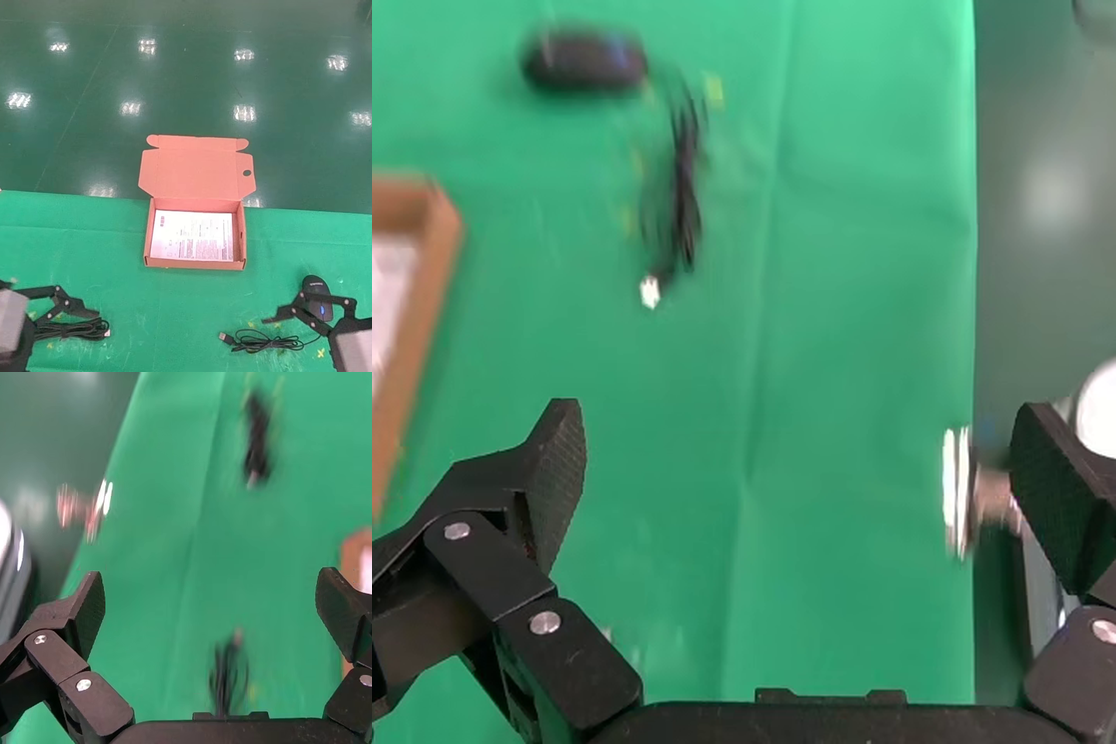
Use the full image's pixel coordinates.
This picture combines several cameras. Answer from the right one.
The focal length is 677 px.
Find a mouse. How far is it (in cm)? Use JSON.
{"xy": [582, 62], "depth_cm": 54.1}
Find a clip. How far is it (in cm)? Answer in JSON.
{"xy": [963, 493], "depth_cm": 42.9}
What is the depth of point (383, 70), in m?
0.570
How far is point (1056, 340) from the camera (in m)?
0.478
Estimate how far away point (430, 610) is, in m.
0.101
